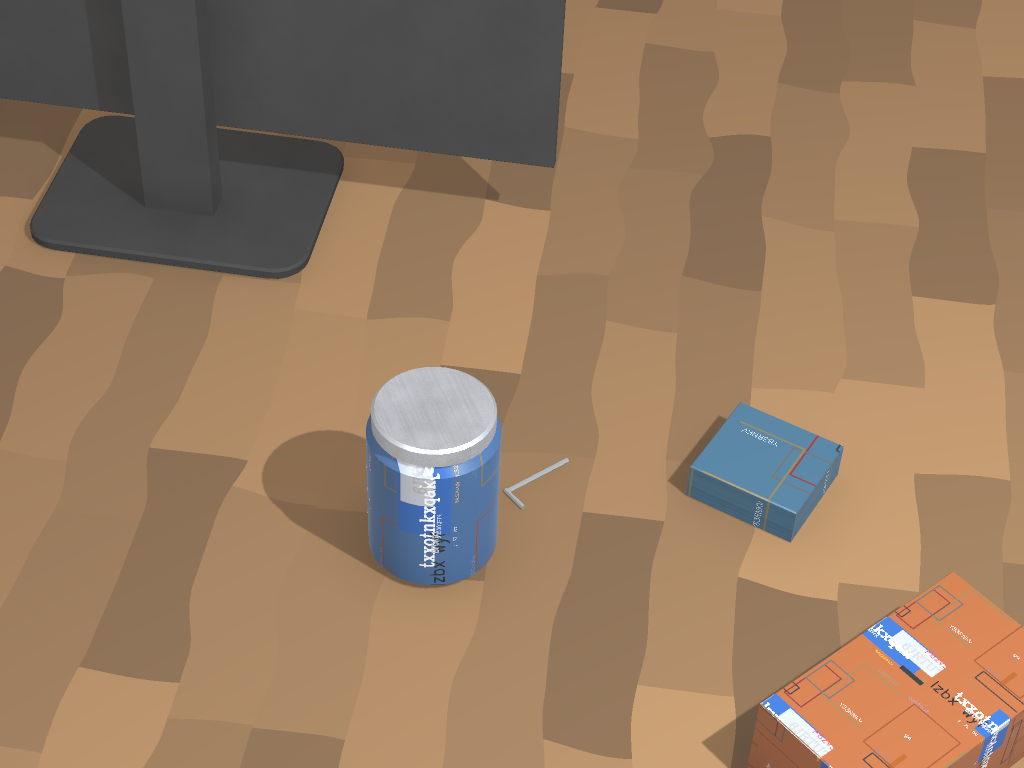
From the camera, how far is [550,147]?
4.777 ft

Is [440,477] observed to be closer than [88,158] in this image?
Yes

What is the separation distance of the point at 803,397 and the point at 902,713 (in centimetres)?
33.8

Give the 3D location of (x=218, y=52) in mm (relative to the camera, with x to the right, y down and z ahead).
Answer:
(-218, -246, 1446)

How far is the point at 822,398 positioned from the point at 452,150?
0.334 metres

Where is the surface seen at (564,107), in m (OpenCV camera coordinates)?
(0.045, -0.235, 1.661)

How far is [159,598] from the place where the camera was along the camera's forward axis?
1250 millimetres

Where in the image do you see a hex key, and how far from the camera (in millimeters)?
[530,479], 1335 millimeters

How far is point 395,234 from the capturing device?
1528 millimetres

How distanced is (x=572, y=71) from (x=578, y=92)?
32 mm

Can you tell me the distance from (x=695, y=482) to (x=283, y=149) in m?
0.483

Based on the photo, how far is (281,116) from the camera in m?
1.477

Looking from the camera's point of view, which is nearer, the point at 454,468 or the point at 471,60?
the point at 454,468

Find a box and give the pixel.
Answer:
(764, 471)

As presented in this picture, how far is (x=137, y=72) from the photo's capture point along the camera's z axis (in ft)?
4.716

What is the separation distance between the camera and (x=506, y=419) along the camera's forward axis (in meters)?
1.381

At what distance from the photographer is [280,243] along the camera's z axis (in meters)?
1.499

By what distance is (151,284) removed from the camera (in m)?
1.474

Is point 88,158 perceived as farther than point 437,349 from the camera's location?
Yes
